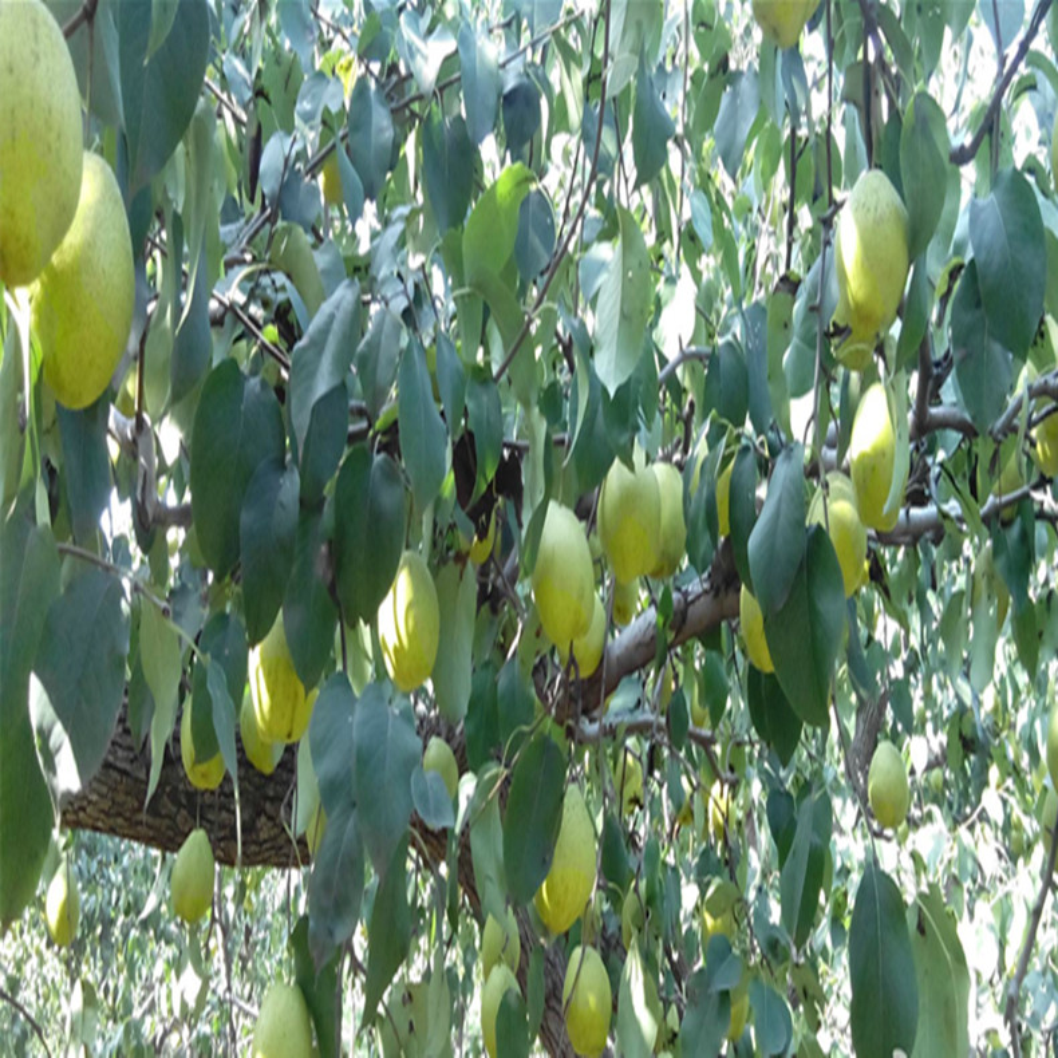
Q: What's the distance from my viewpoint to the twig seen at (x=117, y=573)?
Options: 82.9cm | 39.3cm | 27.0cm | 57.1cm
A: 82.9cm
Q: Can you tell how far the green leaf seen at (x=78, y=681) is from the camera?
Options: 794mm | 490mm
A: 794mm
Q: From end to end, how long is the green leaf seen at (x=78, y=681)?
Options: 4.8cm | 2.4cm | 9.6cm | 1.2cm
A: 9.6cm
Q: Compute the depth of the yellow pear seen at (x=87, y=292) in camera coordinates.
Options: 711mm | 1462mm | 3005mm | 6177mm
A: 711mm
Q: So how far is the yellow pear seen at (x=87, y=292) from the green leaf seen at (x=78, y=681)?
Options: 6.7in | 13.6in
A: 6.7in
